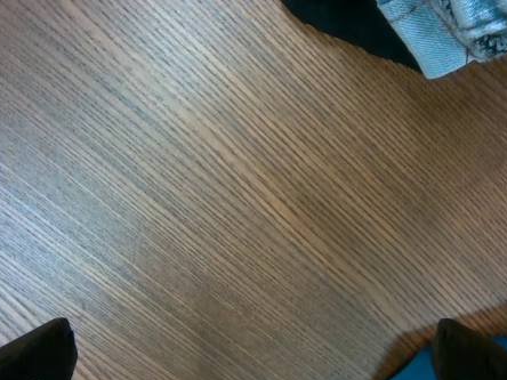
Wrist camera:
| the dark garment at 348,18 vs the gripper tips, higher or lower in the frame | higher |
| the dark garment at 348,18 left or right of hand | right |
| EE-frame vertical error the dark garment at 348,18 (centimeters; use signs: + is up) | 7.5 |
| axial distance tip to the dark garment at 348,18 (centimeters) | 10.2 |
